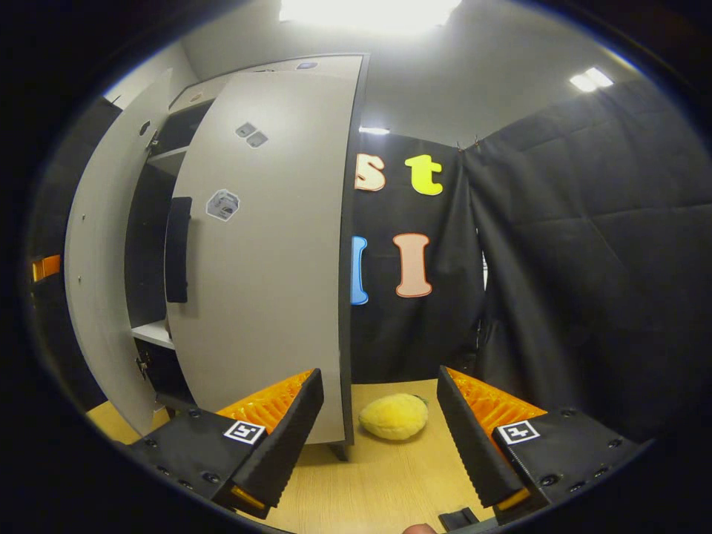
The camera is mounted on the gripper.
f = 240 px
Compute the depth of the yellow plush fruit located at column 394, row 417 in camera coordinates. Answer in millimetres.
446
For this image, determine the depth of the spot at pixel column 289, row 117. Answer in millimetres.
294
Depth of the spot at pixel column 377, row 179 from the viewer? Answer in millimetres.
981
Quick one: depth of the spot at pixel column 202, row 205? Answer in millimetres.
254
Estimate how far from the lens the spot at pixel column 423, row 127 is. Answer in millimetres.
1144
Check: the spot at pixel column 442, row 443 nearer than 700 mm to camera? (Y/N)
Y
